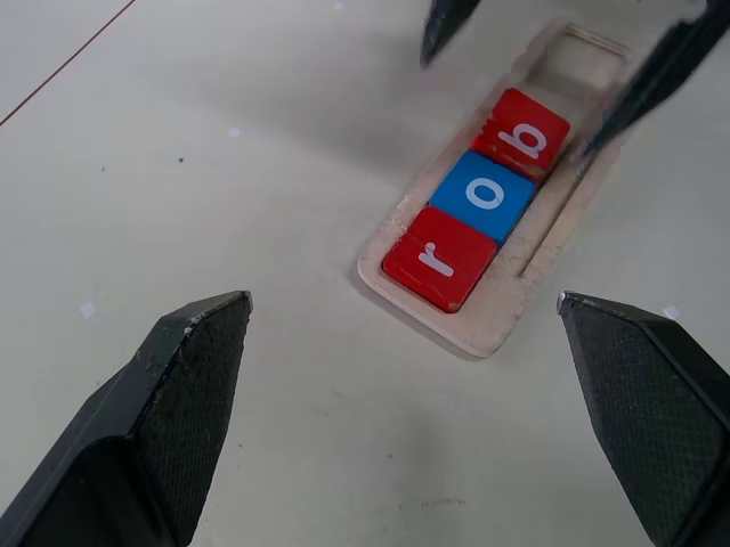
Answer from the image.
point (449, 388) or point (96, 399) farther away: Point (449, 388)
the wooden tray located at (493, 326) depth (from camera): 15.6 cm
point (639, 422) camera distance: 7.3 cm
viewer distance to point (200, 430): 7.3 cm
